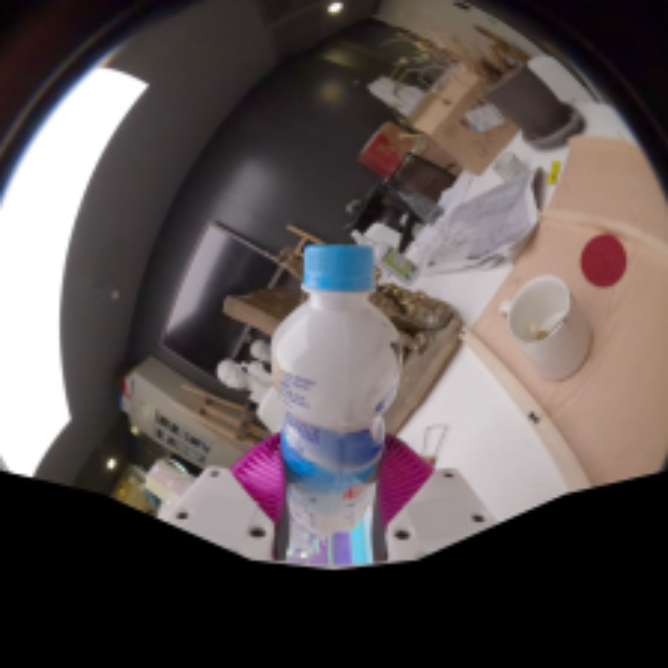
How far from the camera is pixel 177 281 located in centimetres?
241.3

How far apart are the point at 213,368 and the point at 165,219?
5.824 ft

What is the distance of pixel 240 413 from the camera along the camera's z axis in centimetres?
289.5

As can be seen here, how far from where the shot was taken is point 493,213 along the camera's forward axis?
0.466m

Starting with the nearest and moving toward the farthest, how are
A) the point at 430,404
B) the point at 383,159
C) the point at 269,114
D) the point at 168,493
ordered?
the point at 430,404
the point at 168,493
the point at 383,159
the point at 269,114

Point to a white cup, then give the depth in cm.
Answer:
(544,317), 23.9 cm

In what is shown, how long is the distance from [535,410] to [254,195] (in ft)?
8.472

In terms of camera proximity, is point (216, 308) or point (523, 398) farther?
point (216, 308)

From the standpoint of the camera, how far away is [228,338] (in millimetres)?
2544

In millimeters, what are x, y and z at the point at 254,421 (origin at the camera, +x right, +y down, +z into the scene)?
(-986, 1093, 2952)

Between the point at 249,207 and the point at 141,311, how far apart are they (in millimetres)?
1839

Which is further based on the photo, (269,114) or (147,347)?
(147,347)

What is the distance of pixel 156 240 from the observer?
2.255m

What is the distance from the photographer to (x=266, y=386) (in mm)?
2397

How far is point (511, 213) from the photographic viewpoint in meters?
0.399

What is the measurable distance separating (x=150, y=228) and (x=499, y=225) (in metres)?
2.906

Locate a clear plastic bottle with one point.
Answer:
[329,404]

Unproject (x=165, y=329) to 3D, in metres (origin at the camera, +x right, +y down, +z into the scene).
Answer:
(-1.943, -0.035, 2.517)

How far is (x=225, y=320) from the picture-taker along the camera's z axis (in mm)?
2480
